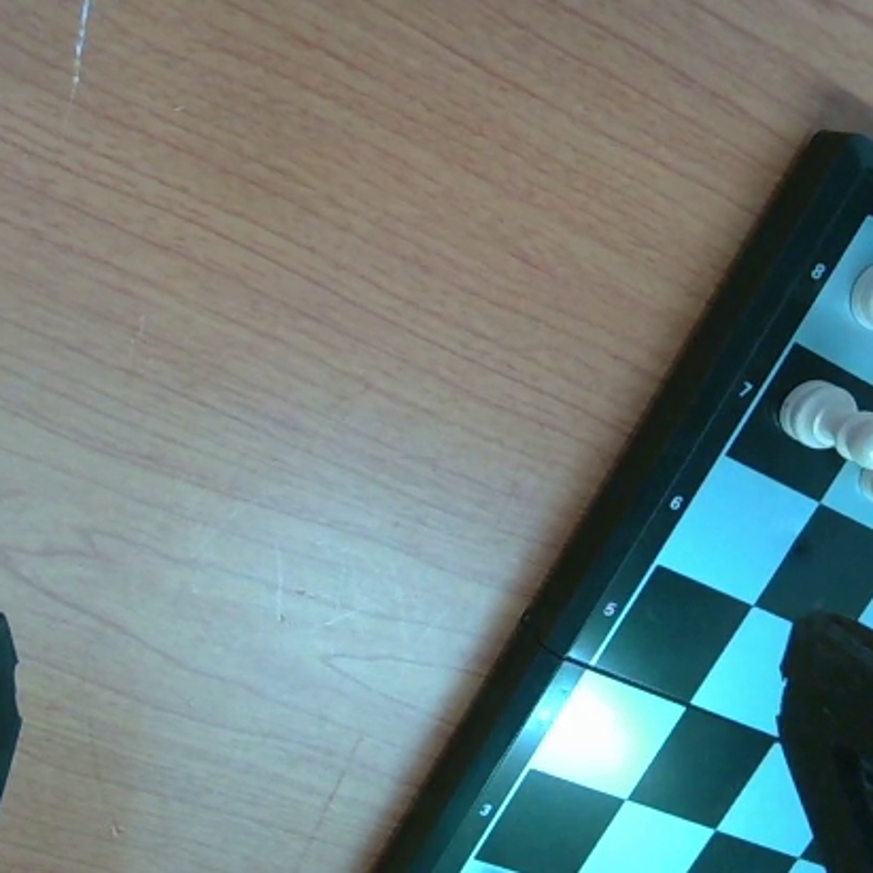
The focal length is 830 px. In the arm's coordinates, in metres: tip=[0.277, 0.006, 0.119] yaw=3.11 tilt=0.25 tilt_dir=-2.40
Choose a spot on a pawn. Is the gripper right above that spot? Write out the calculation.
Pawn: pixel (818, 415)
Spot straight below the gripper: (319, 398)
Offset right in the picture ≈ 0.114 m
Offset up in the picture ≈ -0.003 m
Picture right, in the arm's axes = (cos(yaw), sin(yaw)) = (cos(3.11), sin(3.11)) = (-1.000, 0.032)
Picture up, in the arm's axes = (-sin(yaw), cos(yaw)) = (-0.032, -1.000)
Move = offset right × picture right + offset up × picture up = 0.114 × (-1.000, 0.032) + (-0.003) × (-0.032, -1.000) = (-0.114, 0.007) m
Goal = tip + move = (0.277, 0.006) + (-0.114, 0.007) = (0.163, 0.013) m
Distance to move = √((-0.114)² + 0.007²) = 0.114 m
Lined up (within 0.02 m)? 0.114 ≥ 0.02, so no
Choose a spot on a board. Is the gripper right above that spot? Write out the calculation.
Board: pixel (617, 746)
Spot straight below the gripper: (319, 398)
Offset right in the picture ≈ 0.075 m
Offset up in the picture ≈ -0.097 m
Picture right, in the arm's axes = (cos(yaw), sin(yaw)) = (cos(3.11), sin(3.11)) = (-1.000, 0.032)
Picture up, in the arm's axes = (-sin(yaw), cos(yaw)) = (-0.032, -1.000)
Move = offset right × picture right + offset up × picture up = 0.075 × (-1.000, 0.032) + (-0.097) × (-0.032, -1.000) = (-0.072, 0.099) m
Goal = tip + move = (0.277, 0.006) + (-0.072, 0.099) = (0.205, 0.105) m
Distance to move = √((-0.072)² + 0.099²) = 0.122 m
Lined up (within 0.02 m)? 0.122 ≥ 0.02, so no
